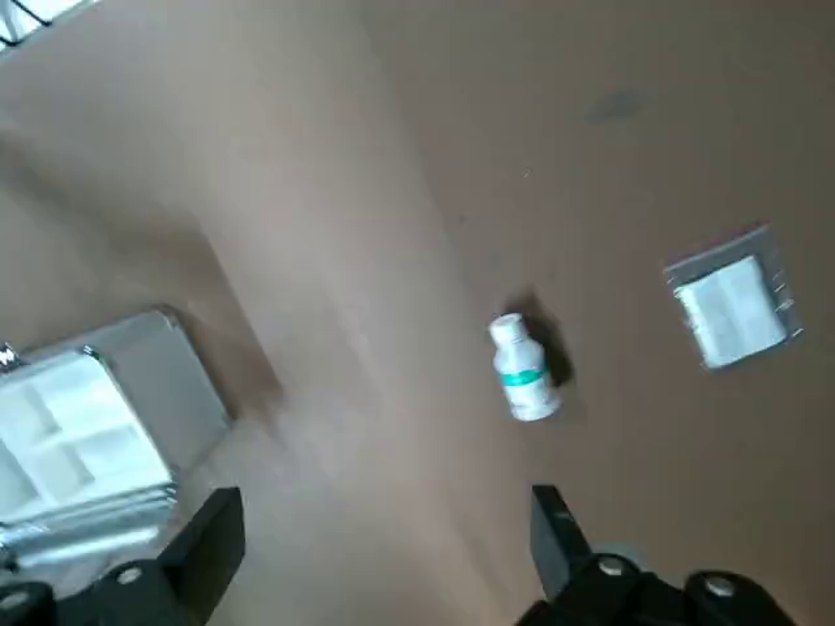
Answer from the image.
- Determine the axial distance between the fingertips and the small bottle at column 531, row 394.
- 31.7 centimeters
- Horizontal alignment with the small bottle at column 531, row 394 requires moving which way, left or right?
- Right
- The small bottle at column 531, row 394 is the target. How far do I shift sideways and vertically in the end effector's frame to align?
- Right 11.3 centimeters, down 5.7 centimeters
